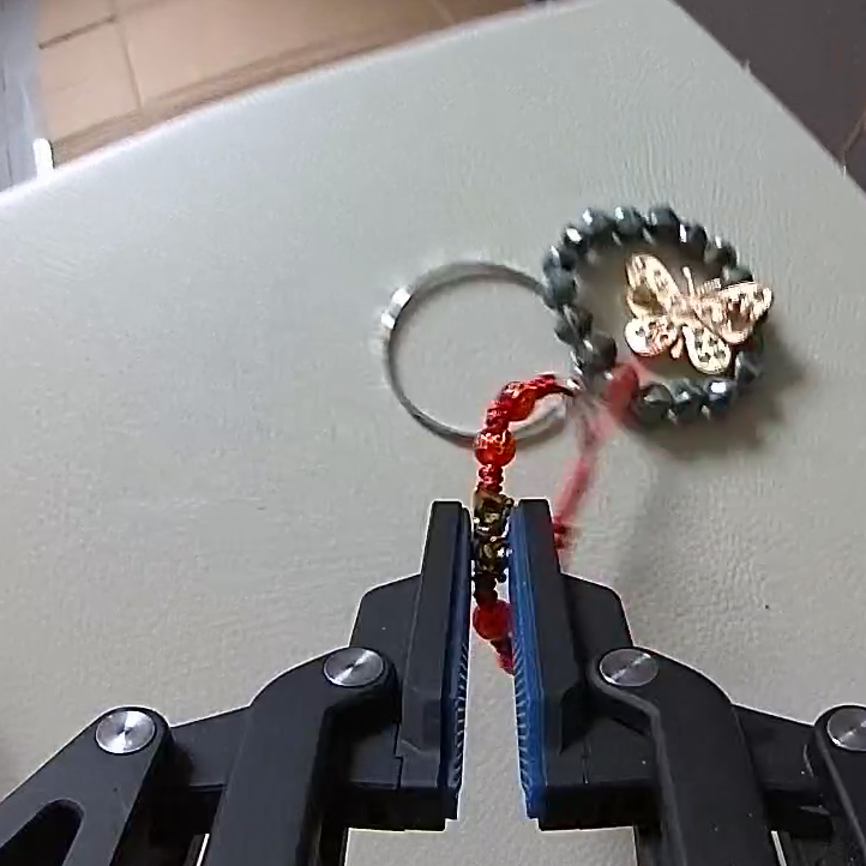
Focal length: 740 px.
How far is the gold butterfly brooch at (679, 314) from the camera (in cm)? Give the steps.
Physical size ≈ 3.5 cm
Opposite edges: (626, 301), (751, 333)
Apparent size = √((751 - 626)² + (333 - 301)²) = 129 px
Depth = focal length × physical size / apparent size = 740 × 3.5 / 129 = 20.1 cm
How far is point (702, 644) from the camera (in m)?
0.155
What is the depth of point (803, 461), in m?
0.180
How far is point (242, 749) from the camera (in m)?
0.060
